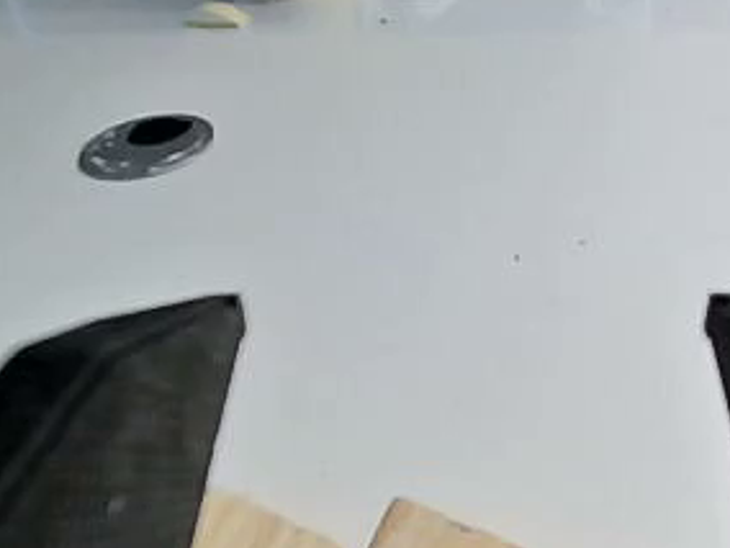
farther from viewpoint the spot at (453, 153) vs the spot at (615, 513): The spot at (453, 153)
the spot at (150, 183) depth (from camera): 35 cm
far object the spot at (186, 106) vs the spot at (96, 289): The spot at (186, 106)
